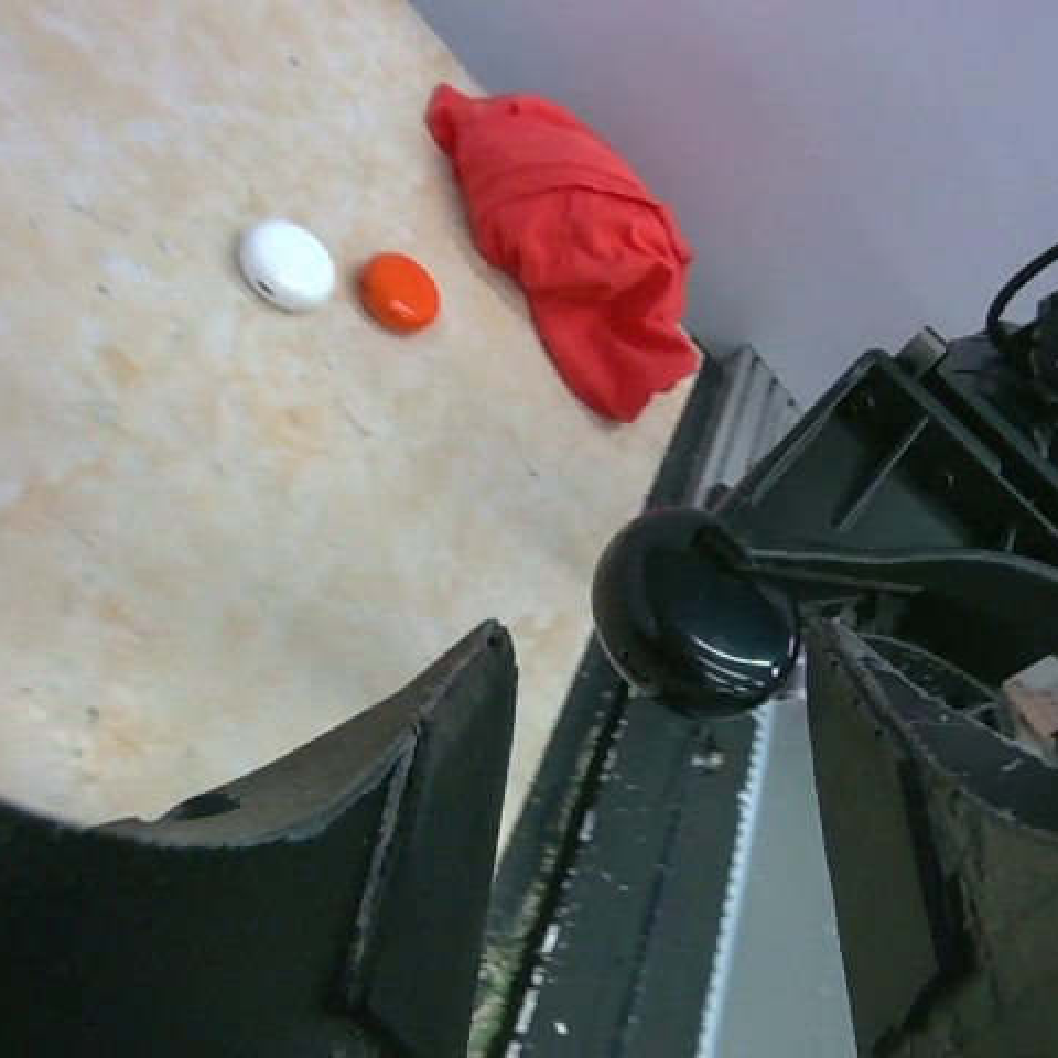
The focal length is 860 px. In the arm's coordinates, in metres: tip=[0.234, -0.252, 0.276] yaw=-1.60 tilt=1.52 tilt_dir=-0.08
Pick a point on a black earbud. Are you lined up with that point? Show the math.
Black earbud: at (697, 633)
Where the gripper would land if lowered vertically: (156, 897)
Error right in the picture ≈ 0.021 m
Error up in the picture ≈ 0.015 m
Picture right, in the arm's axes = (cos(yaw), sin(yaw)) = (cos(-1.60), sin(-1.60)) = (-0.029, -1.000)
Picture up, in the arm's axes = (-sin(yaw), cos(yaw)) = (1.000, -0.029)
Move = error right × picture right + error up × picture up = 0.021 × (-0.029, -1.000) + 0.015 × (1.000, -0.029) = (0.014, -0.021) m
Target = tip + move = (0.234, -0.252) + (0.014, -0.021) = (0.248, -0.273) m
Distance to move = √(0.014² + (-0.021)²) = 0.025 m
Lined up (within 0.02 m)? 0.025 ≥ 0.02, so no
